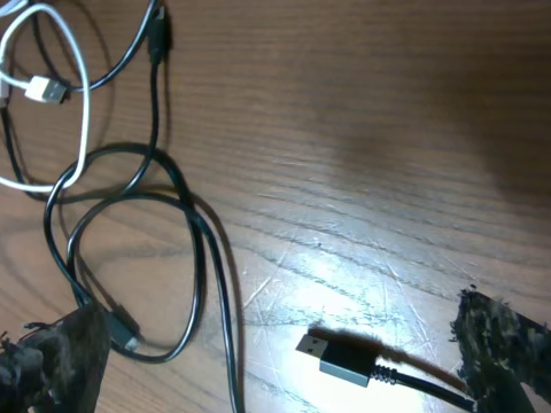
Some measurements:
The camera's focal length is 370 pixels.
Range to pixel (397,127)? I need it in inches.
~6 inches.
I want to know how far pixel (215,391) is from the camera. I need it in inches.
~8 inches.
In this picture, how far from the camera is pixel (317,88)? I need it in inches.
~6 inches.
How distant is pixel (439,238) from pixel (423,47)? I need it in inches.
~3 inches.
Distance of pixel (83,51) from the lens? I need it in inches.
~8 inches.
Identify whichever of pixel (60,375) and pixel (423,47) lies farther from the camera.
Pixel (423,47).
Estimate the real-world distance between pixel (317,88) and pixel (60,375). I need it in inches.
~5 inches.
